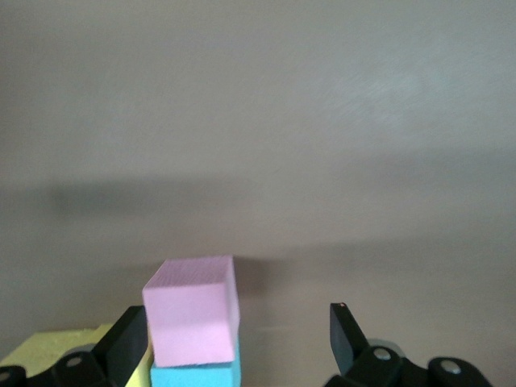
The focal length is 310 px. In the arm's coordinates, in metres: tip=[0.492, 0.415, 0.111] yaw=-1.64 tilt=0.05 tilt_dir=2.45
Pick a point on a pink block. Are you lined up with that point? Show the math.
Pink block: at (190, 298)
Where the gripper would land: (250, 241)
Offset right in the picture: about -0.039 m
Offset up in the picture: about -0.023 m
Picture right, in the arm's axes = (cos(yaw), sin(yaw)) = (cos(-1.64), sin(-1.64)) = (-0.069, -0.998)
Picture up, in the arm's axes = (-sin(yaw), cos(yaw)) = (0.998, -0.069)
Move = offset right * picture right + offset up * picture up = -0.039 * (-0.069, -0.998) + (-0.023) * (0.998, -0.069) = (-0.020, 0.041) m
New position = tip + move = (0.492, 0.415) + (-0.020, 0.041) = (0.472, 0.456) m
Length of the move = sqrt((-0.020)^2 + 0.041^2) = 0.046 m
Lined up (within 0.02 m)? 0.046 >= 0.02, so no
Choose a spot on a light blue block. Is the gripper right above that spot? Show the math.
Light blue block: at (218, 374)
Where the gripper would land: (250, 241)
Offset right in the picture: about -0.022 m
Offset up in the picture: about -0.084 m
Picture right, in the arm's axes = (cos(yaw), sin(yaw)) = (cos(-1.64), sin(-1.64)) = (-0.069, -0.998)
Picture up, in the arm's axes = (-sin(yaw), cos(yaw)) = (0.998, -0.069)
Move = offset right * picture right + offset up * picture up = -0.022 * (-0.069, -0.998) + (-0.084) * (0.998, -0.069) = (-0.082, 0.028) m
New position = tip + move = (0.492, 0.415) + (-0.082, 0.028) = (0.410, 0.443) m
Length of the move = sqrt((-0.082)^2 + 0.028^2) = 0.087 m
Lined up (within 0.02 m)? 0.087 >= 0.02, so no
